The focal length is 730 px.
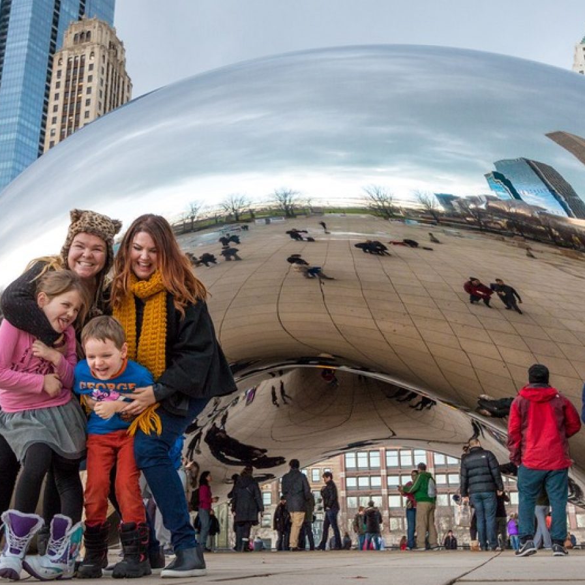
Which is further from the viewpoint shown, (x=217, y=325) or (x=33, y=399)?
(x=217, y=325)

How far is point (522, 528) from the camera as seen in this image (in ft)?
13.6

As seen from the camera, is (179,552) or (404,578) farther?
(179,552)

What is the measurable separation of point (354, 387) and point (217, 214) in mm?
1530

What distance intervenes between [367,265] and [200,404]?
3.29ft

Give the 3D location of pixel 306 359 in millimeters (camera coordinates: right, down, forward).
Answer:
(71, 330, 3623)

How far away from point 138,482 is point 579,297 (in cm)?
194

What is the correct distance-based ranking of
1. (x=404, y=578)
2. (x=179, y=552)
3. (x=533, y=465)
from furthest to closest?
(x=533, y=465) > (x=179, y=552) > (x=404, y=578)

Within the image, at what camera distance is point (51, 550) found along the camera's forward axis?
2.30 meters

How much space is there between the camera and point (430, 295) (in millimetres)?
3174

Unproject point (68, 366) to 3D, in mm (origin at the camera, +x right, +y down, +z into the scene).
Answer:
(-771, 256, 2514)

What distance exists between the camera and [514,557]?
3.84 metres

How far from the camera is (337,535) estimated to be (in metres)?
9.93

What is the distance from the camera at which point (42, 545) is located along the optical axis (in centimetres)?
246

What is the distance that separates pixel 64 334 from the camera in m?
2.56

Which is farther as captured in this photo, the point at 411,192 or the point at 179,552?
the point at 411,192

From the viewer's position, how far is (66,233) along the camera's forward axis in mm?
3195

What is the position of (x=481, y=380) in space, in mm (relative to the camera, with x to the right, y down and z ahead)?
(900, 419, 3477)

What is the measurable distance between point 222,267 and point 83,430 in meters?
0.99

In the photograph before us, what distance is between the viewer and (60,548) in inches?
90.9

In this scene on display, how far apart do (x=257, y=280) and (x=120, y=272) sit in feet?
2.44

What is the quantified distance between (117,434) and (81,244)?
29.5 inches

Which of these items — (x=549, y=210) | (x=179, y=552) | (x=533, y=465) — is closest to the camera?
(x=179, y=552)
